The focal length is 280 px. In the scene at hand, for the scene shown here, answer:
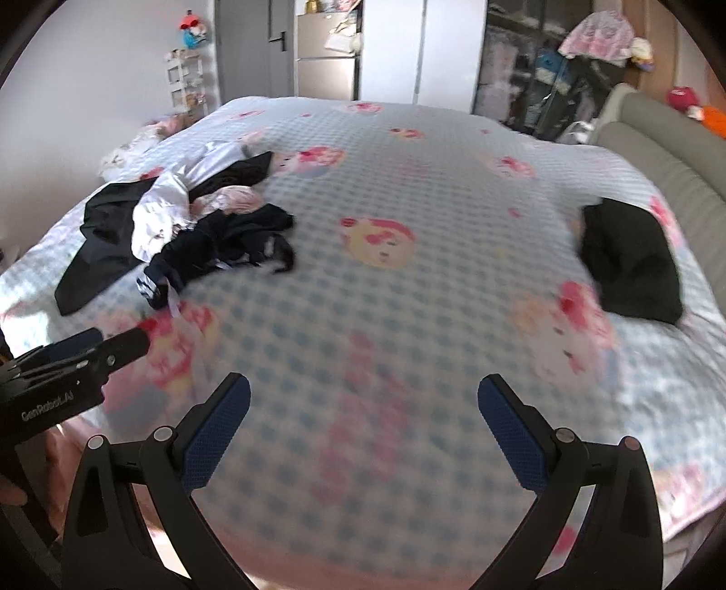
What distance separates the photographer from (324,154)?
65.2 cm

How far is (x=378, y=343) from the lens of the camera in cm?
29.0

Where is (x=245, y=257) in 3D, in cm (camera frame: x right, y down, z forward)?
(-15.5, -5.0, 34.8)

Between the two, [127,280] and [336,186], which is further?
[336,186]

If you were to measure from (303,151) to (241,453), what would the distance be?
0.696m

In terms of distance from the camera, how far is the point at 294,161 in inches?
24.15

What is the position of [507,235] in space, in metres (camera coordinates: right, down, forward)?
(0.263, -0.107, 0.445)

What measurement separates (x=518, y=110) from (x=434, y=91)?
623 millimetres

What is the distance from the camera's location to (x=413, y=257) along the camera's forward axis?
0.391 metres

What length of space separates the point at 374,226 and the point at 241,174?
29.8 centimetres

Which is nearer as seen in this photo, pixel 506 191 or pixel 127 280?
pixel 127 280

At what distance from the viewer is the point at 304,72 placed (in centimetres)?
159.1

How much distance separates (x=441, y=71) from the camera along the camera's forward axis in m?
1.327

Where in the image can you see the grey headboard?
[681, 173]

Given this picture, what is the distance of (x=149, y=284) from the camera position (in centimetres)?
26.6

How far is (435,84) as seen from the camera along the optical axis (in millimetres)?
1411

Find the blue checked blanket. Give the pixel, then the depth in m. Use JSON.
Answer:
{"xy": [409, 318], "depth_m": 0.315}

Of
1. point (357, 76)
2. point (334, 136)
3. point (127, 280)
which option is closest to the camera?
point (127, 280)
